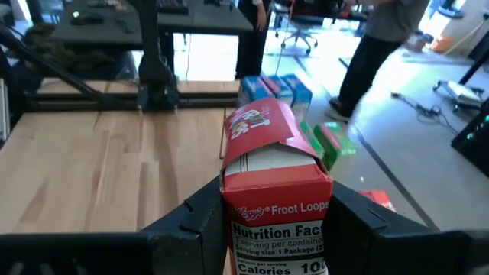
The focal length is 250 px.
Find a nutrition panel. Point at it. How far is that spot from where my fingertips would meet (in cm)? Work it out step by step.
Where the fingertips would meet: at (273, 179), depth ≈ 10.9 cm
Nutrition panel: at (276, 244), depth ≈ 8.5 cm
Ahead = object depth − fingertip depth = 8.5 − 10.9 = -2.4 cm
Right of the fingertips ≈ -0.1 cm
Down from the fingertips ≈ 1.9 cm
Total distance = √(ahead² + right² + down²) = √((-2.4)² + (-0.1)² + 1.9²) = 3.1 cm
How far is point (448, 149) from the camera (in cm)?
236.2
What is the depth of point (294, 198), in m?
0.078
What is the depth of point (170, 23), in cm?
100.2
